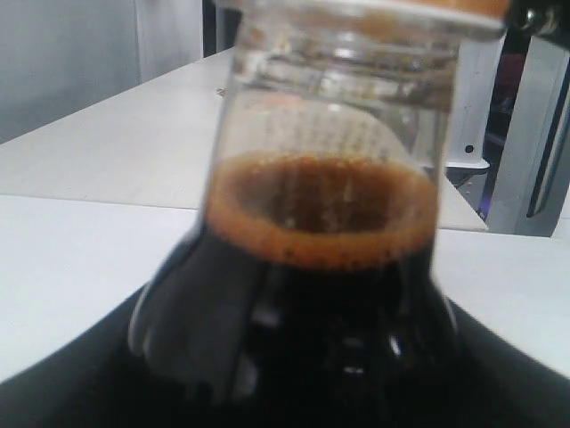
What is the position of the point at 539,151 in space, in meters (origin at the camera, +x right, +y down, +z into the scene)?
(0.463, -0.078, 0.803)

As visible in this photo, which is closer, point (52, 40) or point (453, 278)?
point (453, 278)

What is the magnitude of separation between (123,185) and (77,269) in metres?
0.20

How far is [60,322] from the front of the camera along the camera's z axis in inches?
12.05

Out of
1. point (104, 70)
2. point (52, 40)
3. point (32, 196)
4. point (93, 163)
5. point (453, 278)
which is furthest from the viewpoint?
point (104, 70)

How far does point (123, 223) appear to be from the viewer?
17.53 inches

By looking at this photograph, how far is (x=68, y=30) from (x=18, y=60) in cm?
30.7

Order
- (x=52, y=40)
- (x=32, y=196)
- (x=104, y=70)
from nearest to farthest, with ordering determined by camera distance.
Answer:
(x=32, y=196), (x=52, y=40), (x=104, y=70)

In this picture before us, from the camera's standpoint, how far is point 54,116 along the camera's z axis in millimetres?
1417

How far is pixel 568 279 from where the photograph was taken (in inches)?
15.65

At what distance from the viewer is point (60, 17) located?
1449 mm

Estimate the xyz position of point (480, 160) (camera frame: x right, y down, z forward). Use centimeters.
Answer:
(61.9, -10.8, 138.7)

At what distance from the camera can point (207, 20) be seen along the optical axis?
2.11m

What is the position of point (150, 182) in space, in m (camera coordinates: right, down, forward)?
(-0.170, -0.015, 0.559)

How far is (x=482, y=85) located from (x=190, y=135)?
3.251 feet

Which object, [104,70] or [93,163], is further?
[104,70]

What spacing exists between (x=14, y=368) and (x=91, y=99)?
5.114 feet

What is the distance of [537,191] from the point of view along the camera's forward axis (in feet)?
2.63

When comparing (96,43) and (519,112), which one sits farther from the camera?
(96,43)

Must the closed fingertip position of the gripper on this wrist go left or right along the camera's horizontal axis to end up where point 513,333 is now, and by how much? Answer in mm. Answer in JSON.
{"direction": "right", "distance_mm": 168}

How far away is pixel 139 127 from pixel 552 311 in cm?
69.5

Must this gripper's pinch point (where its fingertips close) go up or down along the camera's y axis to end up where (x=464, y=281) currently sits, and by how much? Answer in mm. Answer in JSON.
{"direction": "down", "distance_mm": 44}

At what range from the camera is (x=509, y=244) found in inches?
17.76

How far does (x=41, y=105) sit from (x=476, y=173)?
135.4cm

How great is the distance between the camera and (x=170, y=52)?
85.87 inches

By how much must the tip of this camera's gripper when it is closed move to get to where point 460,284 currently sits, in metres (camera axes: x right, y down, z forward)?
(0.152, 0.047, 0.263)

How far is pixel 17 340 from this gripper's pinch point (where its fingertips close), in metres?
0.25
